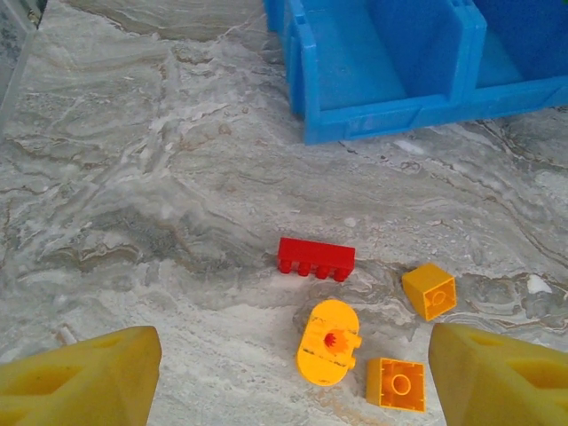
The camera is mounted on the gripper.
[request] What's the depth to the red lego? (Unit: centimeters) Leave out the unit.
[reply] 28.8
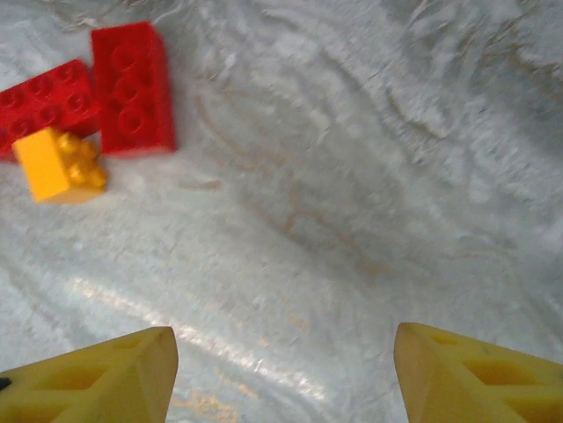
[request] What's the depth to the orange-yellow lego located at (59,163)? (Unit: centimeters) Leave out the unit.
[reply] 16.3
